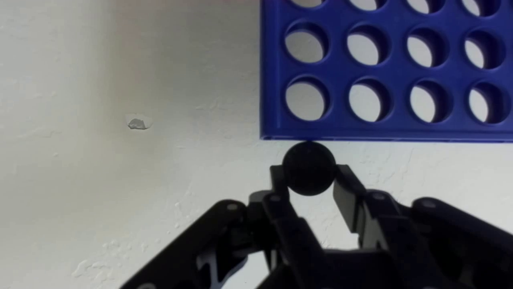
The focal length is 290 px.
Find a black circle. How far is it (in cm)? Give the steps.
Pixel: (309, 159)
Opposite edges: (283, 168), (334, 168)
Size in pixels = 334 - 283 = 51 px
True size ≈ 2.8 cm
Distance = focal length * true size / size in pixels = 290 * 2.8 / 51 = 15.9 cm
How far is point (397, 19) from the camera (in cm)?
16.5
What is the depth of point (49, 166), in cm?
20.7
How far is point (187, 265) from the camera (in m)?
0.088
